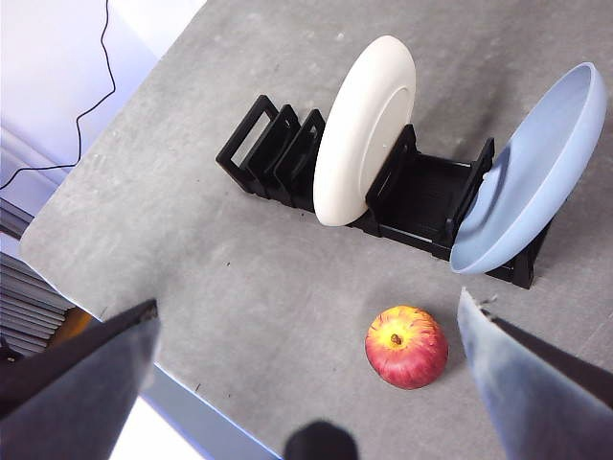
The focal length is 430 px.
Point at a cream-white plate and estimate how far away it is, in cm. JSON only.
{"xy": [364, 129], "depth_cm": 37.2}
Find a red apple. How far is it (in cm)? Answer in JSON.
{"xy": [407, 346], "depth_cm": 37.5}
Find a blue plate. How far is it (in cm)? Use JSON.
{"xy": [527, 183], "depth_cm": 41.0}
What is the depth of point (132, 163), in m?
0.792
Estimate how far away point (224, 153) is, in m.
0.584
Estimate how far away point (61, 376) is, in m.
0.084
